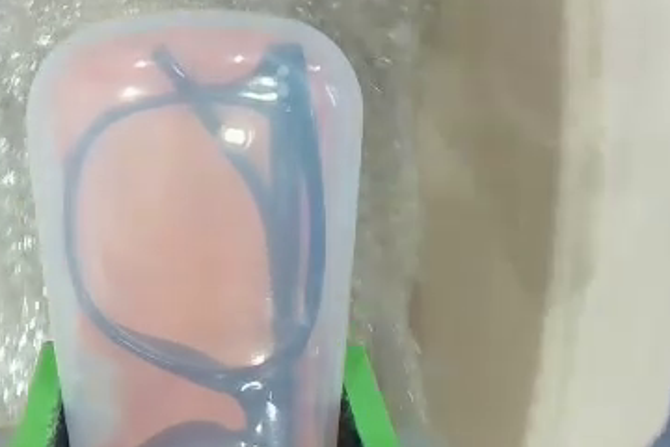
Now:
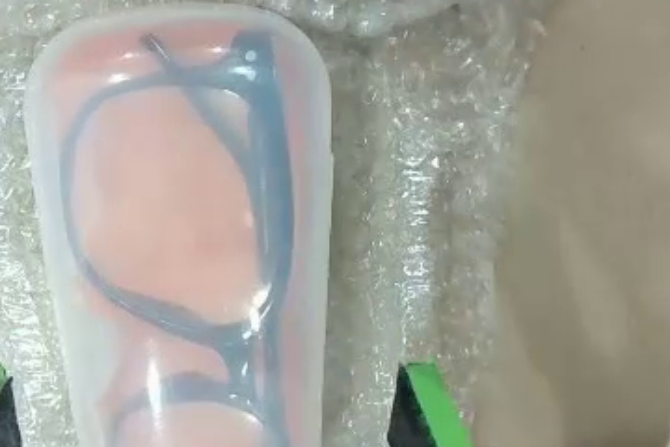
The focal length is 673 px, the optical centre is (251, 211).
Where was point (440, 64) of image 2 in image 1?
[368, 7]
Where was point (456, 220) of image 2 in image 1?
[389, 130]
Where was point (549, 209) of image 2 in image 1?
[455, 108]
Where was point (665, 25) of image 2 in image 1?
out of view
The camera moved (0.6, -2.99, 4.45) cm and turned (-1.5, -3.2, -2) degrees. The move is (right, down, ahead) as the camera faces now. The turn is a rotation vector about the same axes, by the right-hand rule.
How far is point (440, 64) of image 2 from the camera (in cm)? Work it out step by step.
Match in image 1: (368, 7)
Lens distortion: too large to triangulate
Depth by eye ~ 13.1 cm
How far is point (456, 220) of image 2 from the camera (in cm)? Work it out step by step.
Match in image 1: (389, 130)
Lens distortion: too large to triangulate
Depth by eye ~ 15.0 cm
